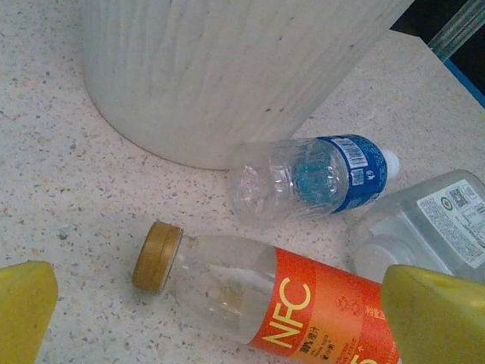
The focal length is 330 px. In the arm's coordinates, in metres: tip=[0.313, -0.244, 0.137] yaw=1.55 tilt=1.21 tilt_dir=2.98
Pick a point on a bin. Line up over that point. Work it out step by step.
Bin: at (222, 49)
Spot straight below the gripper: (139, 359)
Gap right in the image: about 0.003 m
Gap up in the image: about 0.131 m
Image right, in the arm's axes = (cos(yaw), sin(yaw)) = (cos(1.55), sin(1.55)) = (0.021, 1.000)
Image up, in the arm's axes = (-sin(yaw), cos(yaw)) = (-1.000, 0.021)
Move = gap right * image right + gap up * image up = 0.003 * (0.021, 1.000) + 0.131 * (-1.000, 0.021) = (-0.131, 0.006) m
Goal = tip + move = (0.313, -0.244) + (-0.131, 0.006) = (0.182, -0.238) m
Distance to move = sqrt((-0.131)^2 + 0.006^2) = 0.131 m
Lined up already (within 0.02 m)? 0.131 >= 0.02, so no
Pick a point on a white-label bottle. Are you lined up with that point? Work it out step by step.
White-label bottle: at (434, 219)
Spot straight below the gripper: (139, 359)
Gap right in the image: about 0.207 m
Gap up in the image: about 0.101 m
Image right, in the arm's axes = (cos(yaw), sin(yaw)) = (cos(1.55), sin(1.55)) = (0.021, 1.000)
Image up, in the arm's axes = (-sin(yaw), cos(yaw)) = (-1.000, 0.021)
Move = gap right * image right + gap up * image up = 0.207 * (0.021, 1.000) + 0.101 * (-1.000, 0.021) = (-0.097, 0.209) m
Goal = tip + move = (0.313, -0.244) + (-0.097, 0.209) = (0.216, -0.035) m
Distance to move = sqrt((-0.097)^2 + 0.209^2) = 0.230 m
Lined up (within 0.02 m)? 0.230 >= 0.02, so no
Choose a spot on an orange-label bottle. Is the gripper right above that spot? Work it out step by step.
Orange-label bottle: at (281, 296)
Spot straight below the gripper: (139, 359)
Gap right in the image: about 0.062 m
Gap up in the image: about 0.024 m
Image right, in the arm's axes = (cos(yaw), sin(yaw)) = (cos(1.55), sin(1.55)) = (0.021, 1.000)
Image up, in the arm's axes = (-sin(yaw), cos(yaw)) = (-1.000, 0.021)
Move = gap right * image right + gap up * image up = 0.062 * (0.021, 1.000) + 0.024 * (-1.000, 0.021) = (-0.023, 0.063) m
Goal = tip + move = (0.313, -0.244) + (-0.023, 0.063) = (0.290, -0.181) m
Distance to move = sqrt((-0.023)^2 + 0.063^2) = 0.067 m
Lined up (within 0.02 m)? 0.067 >= 0.02, so no
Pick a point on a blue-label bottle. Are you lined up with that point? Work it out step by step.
Blue-label bottle: at (324, 177)
Spot straight below the gripper: (139, 359)
Gap right in the image: about 0.107 m
Gap up in the image: about 0.115 m
Image right, in the arm's axes = (cos(yaw), sin(yaw)) = (cos(1.55), sin(1.55)) = (0.021, 1.000)
Image up, in the arm's axes = (-sin(yaw), cos(yaw)) = (-1.000, 0.021)
Move = gap right * image right + gap up * image up = 0.107 * (0.021, 1.000) + 0.115 * (-1.000, 0.021) = (-0.113, 0.109) m
Goal = tip + move = (0.313, -0.244) + (-0.113, 0.109) = (0.200, -0.135) m
Distance to move = sqrt((-0.113)^2 + 0.109^2) = 0.157 m
Lined up (within 0.02 m)? 0.157 >= 0.02, so no
